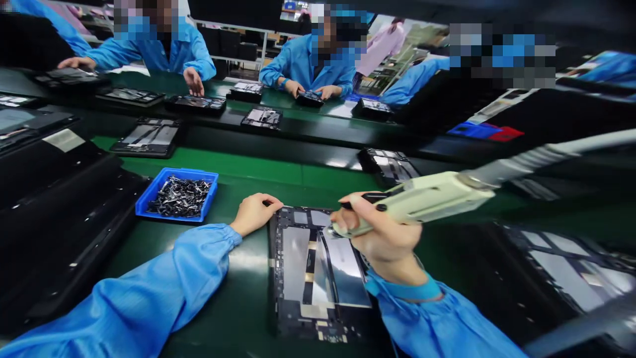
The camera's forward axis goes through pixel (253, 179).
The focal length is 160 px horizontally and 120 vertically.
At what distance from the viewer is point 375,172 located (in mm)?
512

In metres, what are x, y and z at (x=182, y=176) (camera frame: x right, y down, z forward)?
(-0.162, -0.008, 0.360)

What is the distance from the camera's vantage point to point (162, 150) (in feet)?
1.48

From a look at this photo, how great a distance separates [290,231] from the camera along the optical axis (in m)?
0.30

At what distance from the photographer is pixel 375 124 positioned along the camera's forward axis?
859 mm

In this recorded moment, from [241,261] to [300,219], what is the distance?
15.3cm

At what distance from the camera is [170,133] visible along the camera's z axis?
0.52 meters

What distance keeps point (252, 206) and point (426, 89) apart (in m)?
1.18

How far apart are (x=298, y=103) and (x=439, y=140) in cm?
79.6

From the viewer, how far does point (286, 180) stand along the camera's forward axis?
17.73 inches

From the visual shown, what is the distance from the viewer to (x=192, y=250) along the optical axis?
219mm

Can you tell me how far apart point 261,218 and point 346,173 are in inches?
15.18

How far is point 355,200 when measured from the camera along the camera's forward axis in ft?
0.52

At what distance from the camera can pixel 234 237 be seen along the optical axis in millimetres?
246

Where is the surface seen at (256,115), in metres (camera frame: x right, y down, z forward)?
(0.015, -0.376, 0.697)

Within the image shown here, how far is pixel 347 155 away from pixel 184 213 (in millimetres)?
583

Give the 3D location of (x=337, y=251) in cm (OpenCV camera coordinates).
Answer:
(19.0, 21.6, 35.4)
